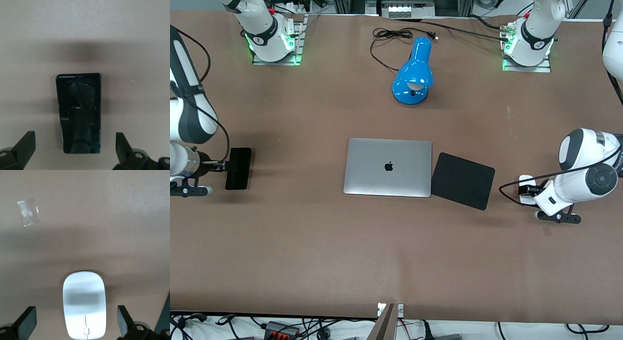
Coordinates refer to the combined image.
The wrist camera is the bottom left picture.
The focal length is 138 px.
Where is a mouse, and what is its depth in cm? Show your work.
Pixel: (84, 304)
Edges: (63, 306), (106, 305)
Size in the image = sqrt((106 - 63)^2 + (306 - 305)^2) = 43 px
Actual size ≈ 6.0 cm
Depth = focal length * actual size / size in the image = 138 * 6.0 / 43 = 19.3 cm
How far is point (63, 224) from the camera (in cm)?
17.7
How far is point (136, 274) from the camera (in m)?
0.197
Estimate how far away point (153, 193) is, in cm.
16.9
